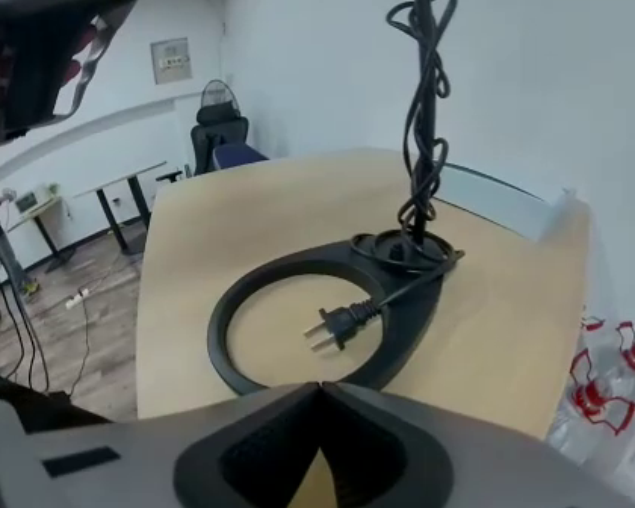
The point at (315, 271) sits 212 mm from the camera.
As the crow flies, the point at (189, 346) to the point at (315, 271) is 124 mm.
The distance between the lens and the point at (392, 374) is 116 mm.
